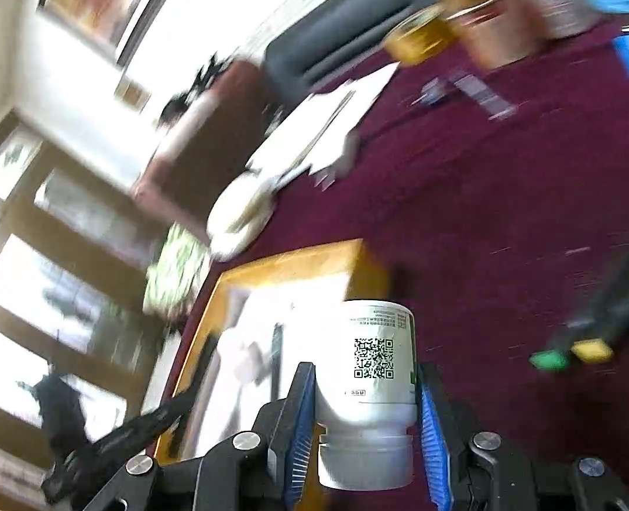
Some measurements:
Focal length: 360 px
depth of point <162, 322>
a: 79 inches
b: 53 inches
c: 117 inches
c
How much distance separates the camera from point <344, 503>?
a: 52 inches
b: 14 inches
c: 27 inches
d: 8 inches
d
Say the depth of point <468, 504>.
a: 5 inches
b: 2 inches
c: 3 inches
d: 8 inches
b
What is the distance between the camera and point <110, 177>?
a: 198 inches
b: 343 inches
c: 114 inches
c
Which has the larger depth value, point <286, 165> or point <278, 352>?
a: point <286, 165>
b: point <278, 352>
a
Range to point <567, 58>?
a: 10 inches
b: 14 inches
a
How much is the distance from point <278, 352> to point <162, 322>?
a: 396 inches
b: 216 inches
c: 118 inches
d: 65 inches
c
